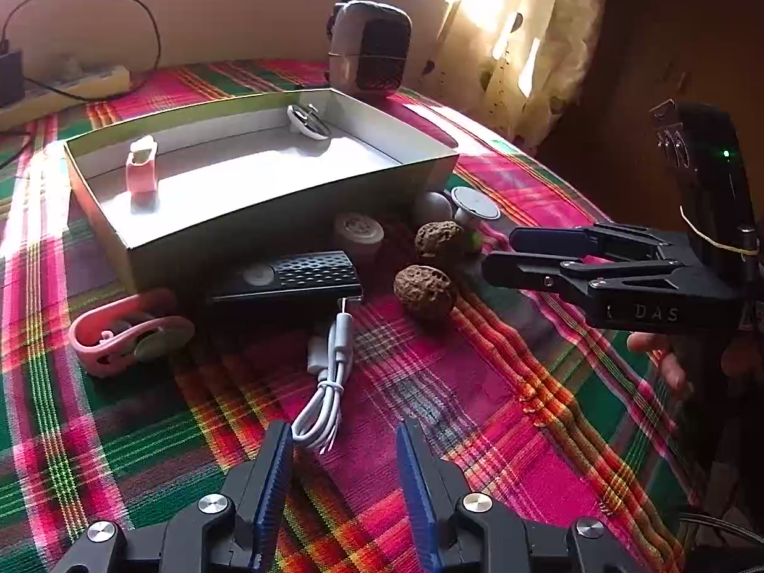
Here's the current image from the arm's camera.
Assuming grippers parked at each side edge of the image and the closer one picks things up, will the left gripper pick up the pink clip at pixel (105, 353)?
yes
Does nudging the pink clip on its left side, as the camera sees it, move it closer or farther, relative to the walnut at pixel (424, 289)?
closer
